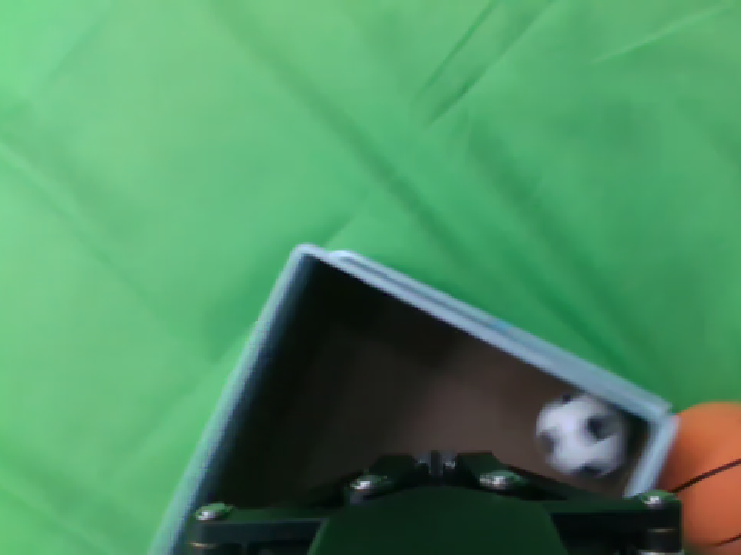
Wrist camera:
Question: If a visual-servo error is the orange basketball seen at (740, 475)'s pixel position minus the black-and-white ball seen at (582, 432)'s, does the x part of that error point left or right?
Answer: right

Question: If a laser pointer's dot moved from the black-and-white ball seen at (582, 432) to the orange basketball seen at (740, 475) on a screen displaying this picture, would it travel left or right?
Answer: right

